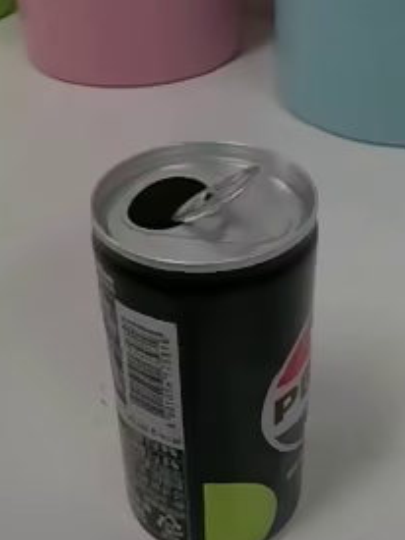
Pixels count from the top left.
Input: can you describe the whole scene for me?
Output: a black pepsi can with its top opened stands on a plain whitish surface, with a barcode and a lime green patch on its side. behind it are the lower parts of a pink rounded container and a light blue one. a bit of something green peeks in at the top left corner.
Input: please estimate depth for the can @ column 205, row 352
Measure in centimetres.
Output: 16.8
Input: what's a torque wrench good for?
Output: it lets you tighten a bolt or nut to a specific torque so it's not too loose or too tight.
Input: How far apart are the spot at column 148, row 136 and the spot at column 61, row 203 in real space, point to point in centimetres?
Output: 7.6
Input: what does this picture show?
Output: an opened black pepsi can standing on a pale surface, with a pink and a blue container behind it.
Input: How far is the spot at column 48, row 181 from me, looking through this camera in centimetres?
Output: 37.9
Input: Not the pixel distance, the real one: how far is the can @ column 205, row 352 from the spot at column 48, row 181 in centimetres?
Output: 23.3
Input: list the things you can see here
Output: pepsi can, pink container, light blue container, bit of something green, pale surface
